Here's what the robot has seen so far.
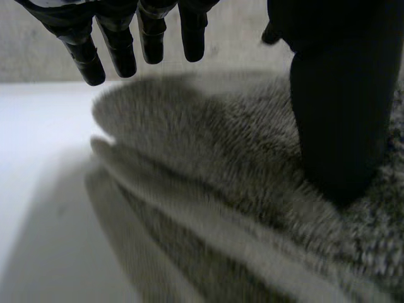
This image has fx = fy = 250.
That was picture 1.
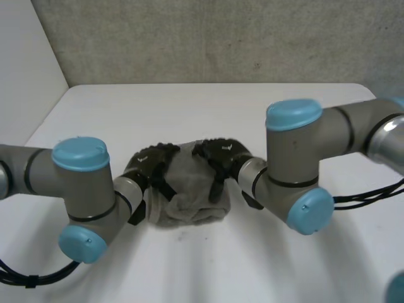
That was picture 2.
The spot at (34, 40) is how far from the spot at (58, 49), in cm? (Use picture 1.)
4.4 cm
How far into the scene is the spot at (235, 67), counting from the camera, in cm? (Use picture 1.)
73.1 cm
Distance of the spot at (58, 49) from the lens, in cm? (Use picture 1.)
53.4 cm
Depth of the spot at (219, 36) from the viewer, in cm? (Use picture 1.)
67.3 cm
